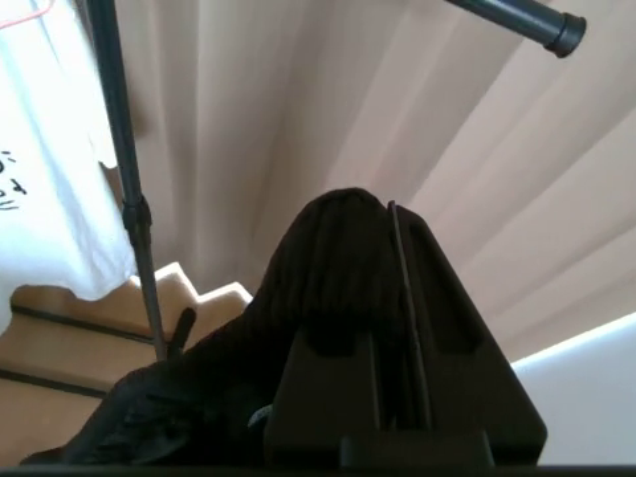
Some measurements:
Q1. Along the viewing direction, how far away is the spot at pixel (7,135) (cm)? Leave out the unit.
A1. 59.4

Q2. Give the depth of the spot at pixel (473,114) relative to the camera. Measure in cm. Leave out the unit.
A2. 61.9

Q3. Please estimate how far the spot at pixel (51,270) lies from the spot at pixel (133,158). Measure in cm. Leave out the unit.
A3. 55.9

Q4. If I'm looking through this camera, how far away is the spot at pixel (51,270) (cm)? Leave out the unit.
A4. 87.3

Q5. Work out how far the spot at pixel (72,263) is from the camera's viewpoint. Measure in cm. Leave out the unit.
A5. 85.1

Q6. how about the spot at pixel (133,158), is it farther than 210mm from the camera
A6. Yes.

